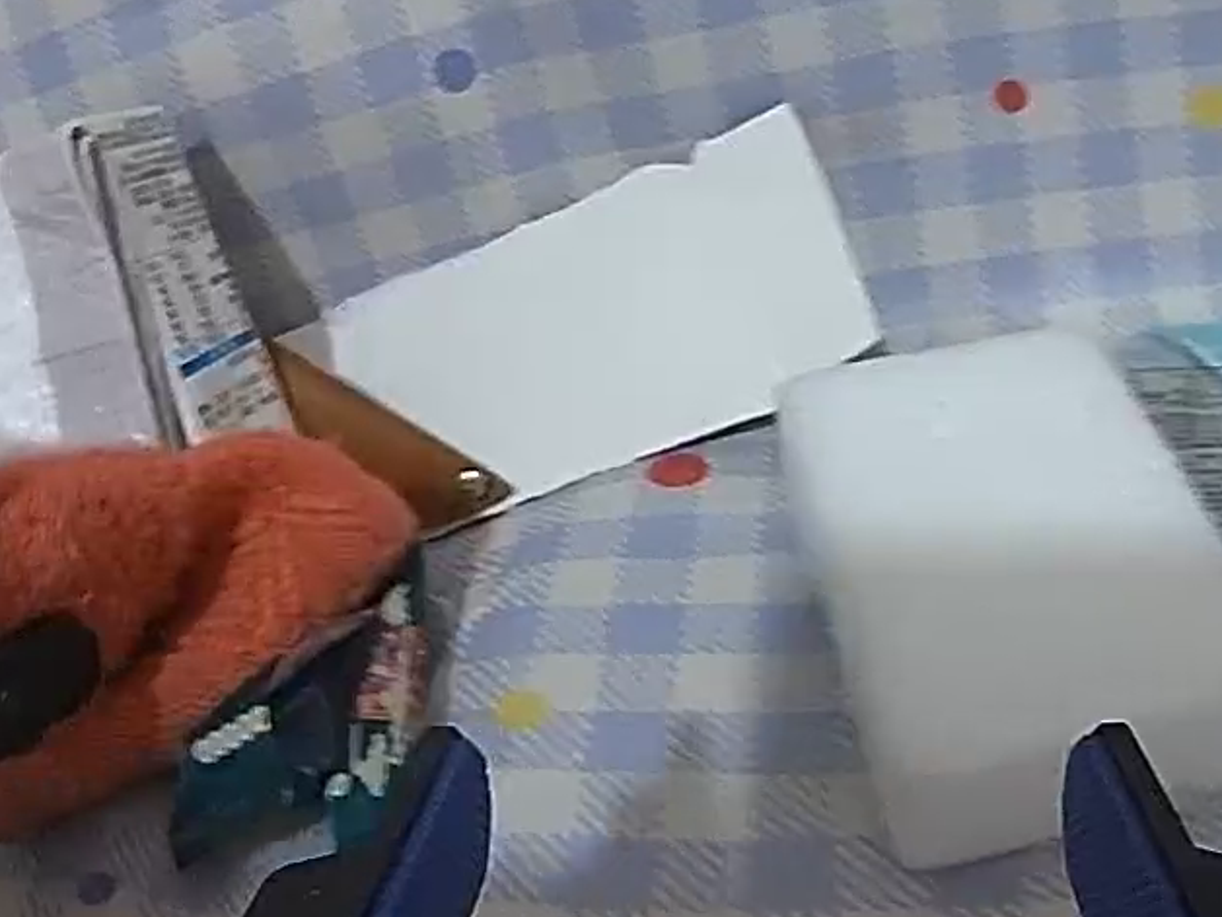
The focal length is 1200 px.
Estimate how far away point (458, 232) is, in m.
0.324
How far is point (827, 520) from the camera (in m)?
0.217
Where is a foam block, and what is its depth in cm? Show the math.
Position in the image: (1014, 571)
Opposite edges: (830, 635), (1216, 527)
Apparent size = √((1216 − 830)² + (635 − 527)²) = 401 px
Physical size ≈ 7.0 cm
Distance = focal length × physical size / apparent size = 1200 × 7.0 / 401 = 20.9 cm
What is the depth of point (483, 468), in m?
0.307
